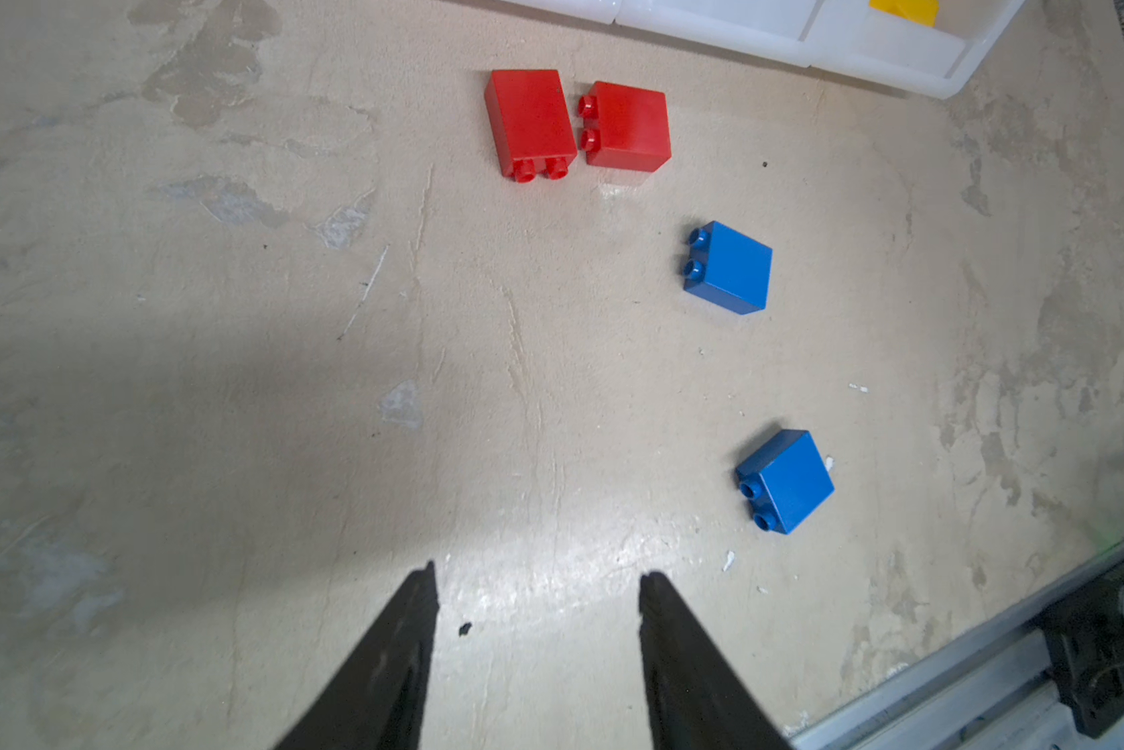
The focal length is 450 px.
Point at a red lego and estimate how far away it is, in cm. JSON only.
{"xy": [533, 133], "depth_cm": 19.4}
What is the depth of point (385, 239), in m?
0.18
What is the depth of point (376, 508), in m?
0.17
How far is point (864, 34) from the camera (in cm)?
23.9
